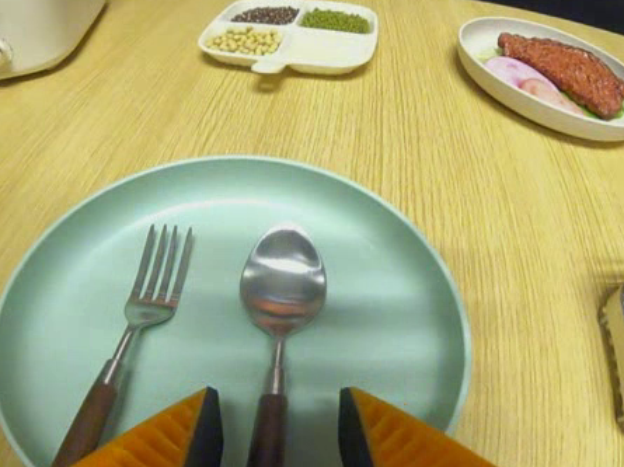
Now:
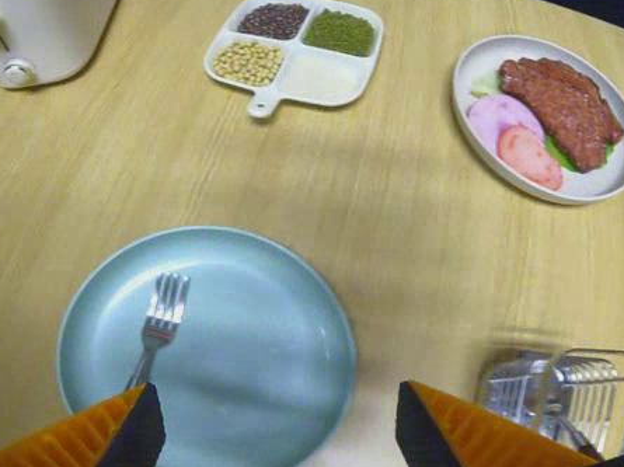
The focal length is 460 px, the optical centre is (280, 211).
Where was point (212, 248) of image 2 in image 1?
[228, 185]
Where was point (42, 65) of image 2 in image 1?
[20, 50]
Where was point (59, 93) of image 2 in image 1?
[33, 86]
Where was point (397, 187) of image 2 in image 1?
[430, 135]
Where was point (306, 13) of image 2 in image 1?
[297, 11]
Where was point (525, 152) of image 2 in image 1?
[547, 100]
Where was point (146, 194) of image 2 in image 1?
[133, 156]
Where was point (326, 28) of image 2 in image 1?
[320, 18]
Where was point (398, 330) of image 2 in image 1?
[485, 269]
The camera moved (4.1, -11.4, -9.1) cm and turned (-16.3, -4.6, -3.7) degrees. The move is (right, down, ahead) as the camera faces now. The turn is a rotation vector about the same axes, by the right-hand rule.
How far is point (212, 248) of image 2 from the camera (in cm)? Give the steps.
Same point in image 1: (228, 185)
Lens distortion: too large to triangulate
Depth ≈ 33.0 cm
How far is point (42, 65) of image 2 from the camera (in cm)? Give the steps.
Same point in image 1: (20, 50)
Lens distortion: too large to triangulate
Depth ≈ 39.6 cm
